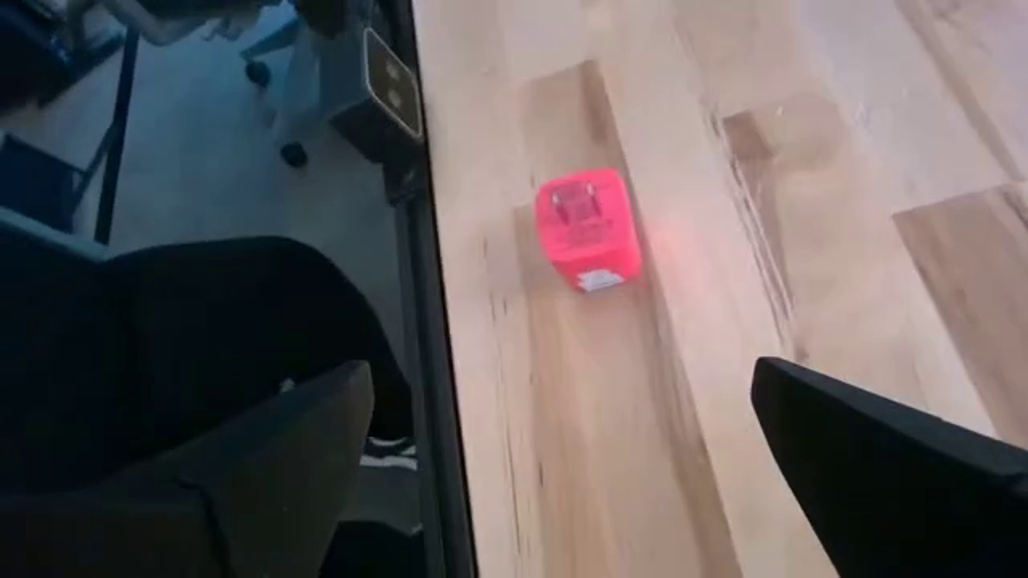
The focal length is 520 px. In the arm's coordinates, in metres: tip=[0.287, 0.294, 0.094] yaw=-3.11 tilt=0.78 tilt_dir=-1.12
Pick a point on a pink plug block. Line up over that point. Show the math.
Pink plug block: pixel (583, 203)
Spot straight below the gripper: (653, 420)
Error right in the image ≈ -0.013 m
Error up in the image ≈ 0.074 m
Image right, in the arm's axes = (cos(yaw), sin(yaw)) = (cos(-3.11), sin(-3.11)) = (-1.000, -0.032)
Image up, in the arm's axes = (-sin(yaw), cos(yaw)) = (0.032, -1.000)
Move = error right × image right + error up × image up = -0.013 × (-1.000, -0.032) + 0.074 × (0.032, -1.000) = (0.015, -0.074) m
New position = tip + move = (0.287, 0.294) + (0.015, -0.074) = (0.302, 0.220) m
Length of the move = √(0.015² + (-0.074)²) = 0.076 m
Lined up already (within 0.02 m)? 0.076 ≥ 0.02, so no
